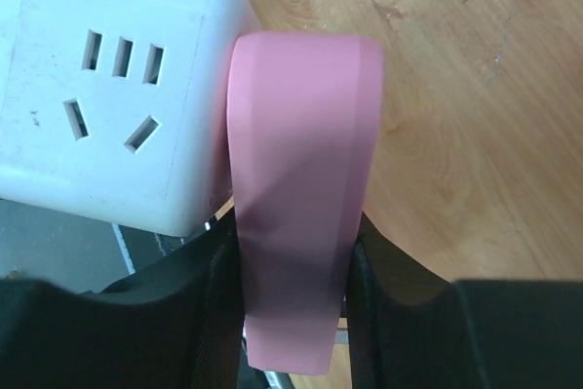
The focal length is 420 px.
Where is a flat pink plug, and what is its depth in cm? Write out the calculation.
Pixel: (296, 195)
Edge pixels: (234, 199), (361, 207)
Apparent size = √((361 - 234)² + (207 - 199)²) = 127 px
True size ≈ 2.9 cm
Distance from the camera = focal length · true size / apparent size = 420 · 2.9 / 127 = 9.6 cm
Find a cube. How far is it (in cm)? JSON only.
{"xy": [93, 78], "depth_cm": 8.4}
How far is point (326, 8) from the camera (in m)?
0.275
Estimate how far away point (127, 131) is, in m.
0.085
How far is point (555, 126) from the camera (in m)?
0.200
